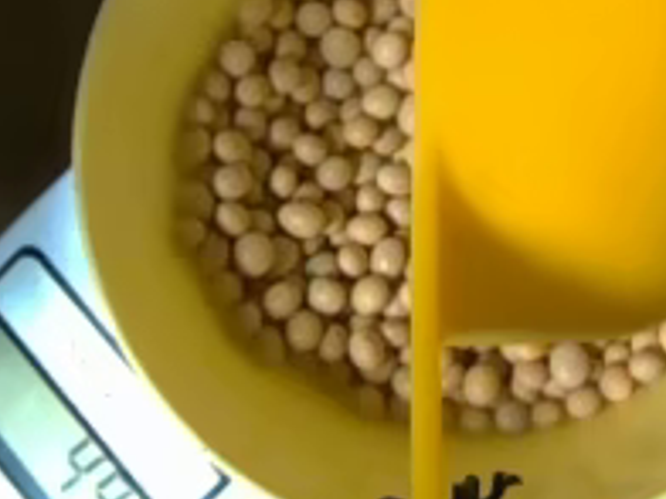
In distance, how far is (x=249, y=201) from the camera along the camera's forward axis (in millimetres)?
199

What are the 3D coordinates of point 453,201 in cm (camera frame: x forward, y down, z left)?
(9.4, -0.4, -1.0)

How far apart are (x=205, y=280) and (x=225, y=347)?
1.2 cm

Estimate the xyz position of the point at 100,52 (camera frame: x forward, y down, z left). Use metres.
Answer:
(0.174, -0.031, 0.036)

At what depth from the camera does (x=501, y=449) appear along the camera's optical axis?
190 mm

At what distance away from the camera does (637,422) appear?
0.181m

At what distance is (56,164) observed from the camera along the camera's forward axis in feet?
0.855

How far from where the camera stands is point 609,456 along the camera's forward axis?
6.86 inches

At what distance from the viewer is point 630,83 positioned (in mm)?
93

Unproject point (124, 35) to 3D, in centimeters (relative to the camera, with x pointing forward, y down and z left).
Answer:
(17.7, -3.4, 3.3)

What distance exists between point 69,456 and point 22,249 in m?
0.047

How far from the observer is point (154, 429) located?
0.793 ft

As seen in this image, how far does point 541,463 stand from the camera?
0.600 ft

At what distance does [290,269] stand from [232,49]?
41 millimetres

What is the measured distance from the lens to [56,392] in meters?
0.247
